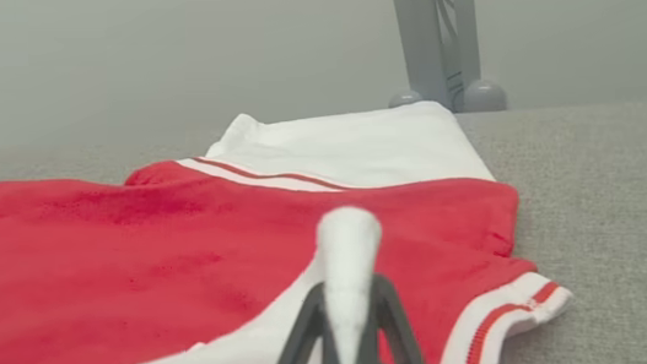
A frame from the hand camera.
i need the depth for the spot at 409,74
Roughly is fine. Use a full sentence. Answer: From the lens, the spot at 409,74 is about 58 cm away.
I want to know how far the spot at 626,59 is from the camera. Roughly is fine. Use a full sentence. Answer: The range from the camera to the spot at 626,59 is 51 cm.
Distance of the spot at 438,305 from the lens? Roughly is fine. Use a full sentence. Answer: The spot at 438,305 sits 16 cm from the camera.
